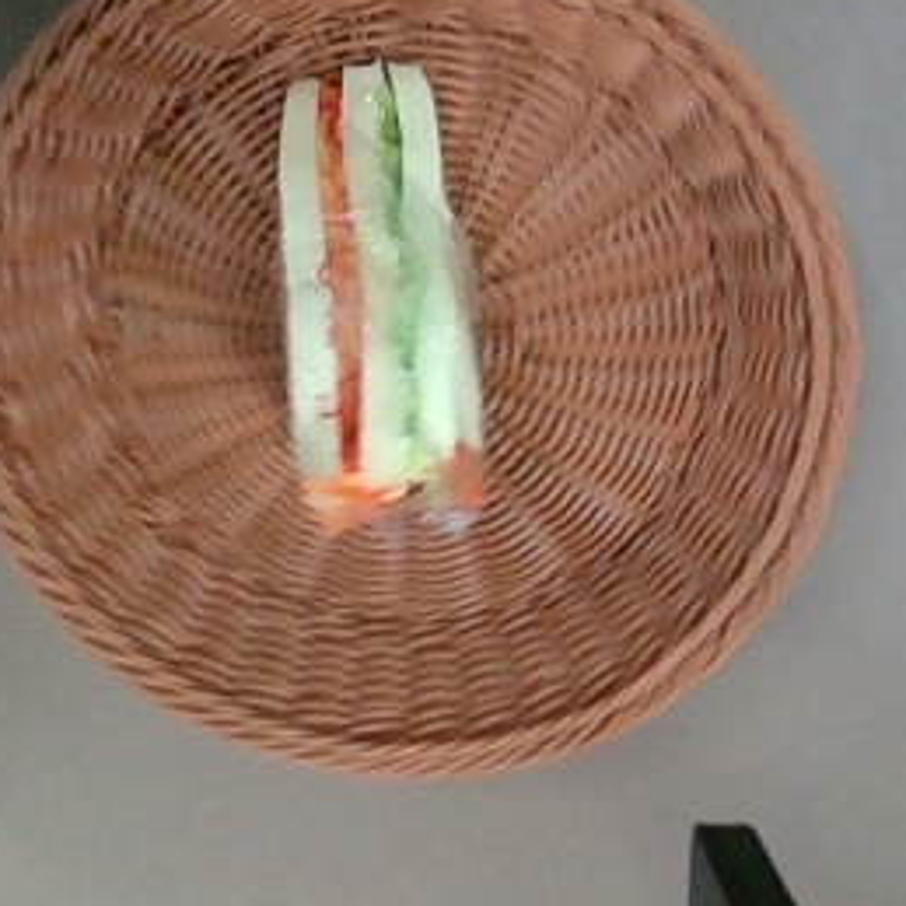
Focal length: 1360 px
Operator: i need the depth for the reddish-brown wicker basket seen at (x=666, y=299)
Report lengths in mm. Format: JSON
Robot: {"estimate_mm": 462}
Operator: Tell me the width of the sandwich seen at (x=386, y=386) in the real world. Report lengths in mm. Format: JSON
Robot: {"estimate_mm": 52}
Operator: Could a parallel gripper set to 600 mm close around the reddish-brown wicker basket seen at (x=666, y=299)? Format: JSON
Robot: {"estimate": true}
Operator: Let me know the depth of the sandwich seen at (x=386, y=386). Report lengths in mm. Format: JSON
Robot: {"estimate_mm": 382}
